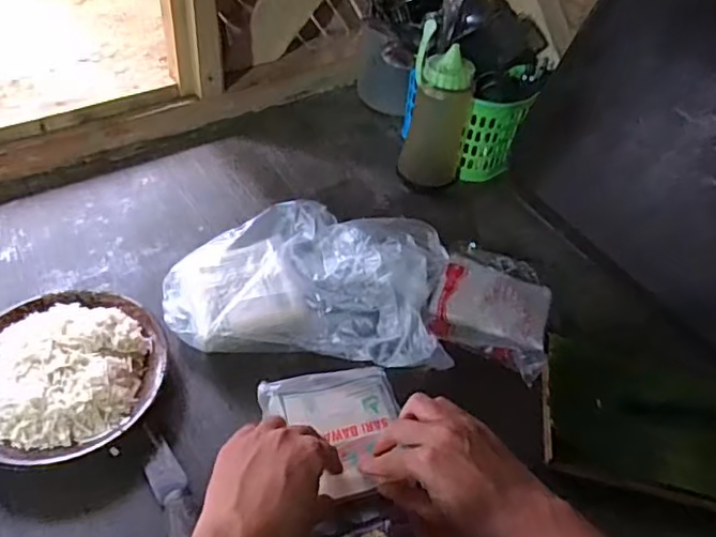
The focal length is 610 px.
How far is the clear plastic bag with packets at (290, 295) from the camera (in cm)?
63.4
